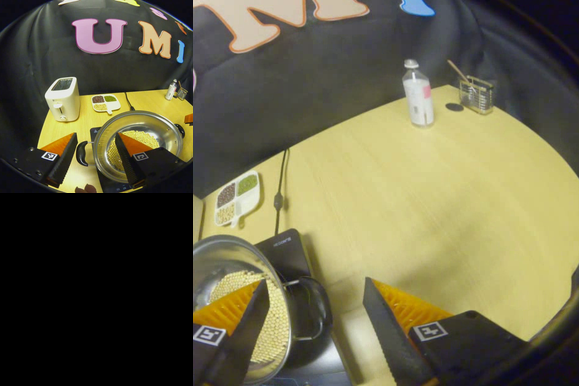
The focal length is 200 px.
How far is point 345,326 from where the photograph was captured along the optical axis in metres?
0.229

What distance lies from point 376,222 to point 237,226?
33.0cm

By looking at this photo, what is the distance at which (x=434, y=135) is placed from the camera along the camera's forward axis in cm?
45.3

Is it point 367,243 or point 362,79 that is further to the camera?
point 362,79

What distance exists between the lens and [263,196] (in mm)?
403

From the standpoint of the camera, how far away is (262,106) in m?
0.370

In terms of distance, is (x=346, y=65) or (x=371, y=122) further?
(x=371, y=122)

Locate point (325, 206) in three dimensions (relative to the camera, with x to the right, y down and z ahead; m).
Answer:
(-0.119, 0.030, 0.370)

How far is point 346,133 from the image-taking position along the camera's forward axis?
1.660 ft

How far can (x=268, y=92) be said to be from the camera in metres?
0.353

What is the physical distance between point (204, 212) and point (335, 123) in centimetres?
50.7

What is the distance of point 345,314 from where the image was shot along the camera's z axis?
24.1 centimetres

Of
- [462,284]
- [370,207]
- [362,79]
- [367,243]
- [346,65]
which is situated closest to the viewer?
[462,284]

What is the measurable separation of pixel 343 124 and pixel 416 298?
53.5cm

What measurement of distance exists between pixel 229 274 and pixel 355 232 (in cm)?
21.9

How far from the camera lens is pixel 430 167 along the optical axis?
0.397 m

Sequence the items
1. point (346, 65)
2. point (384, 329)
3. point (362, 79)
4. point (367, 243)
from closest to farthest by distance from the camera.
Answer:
point (384, 329) < point (367, 243) < point (346, 65) < point (362, 79)

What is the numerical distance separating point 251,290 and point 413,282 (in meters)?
0.231

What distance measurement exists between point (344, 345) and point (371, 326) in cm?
5.4

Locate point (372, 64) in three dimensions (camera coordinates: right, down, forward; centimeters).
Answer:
(0.3, -39.2, 43.4)

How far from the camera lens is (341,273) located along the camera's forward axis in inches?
11.21

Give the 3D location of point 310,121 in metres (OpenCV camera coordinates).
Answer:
(-0.192, -0.229, 0.482)
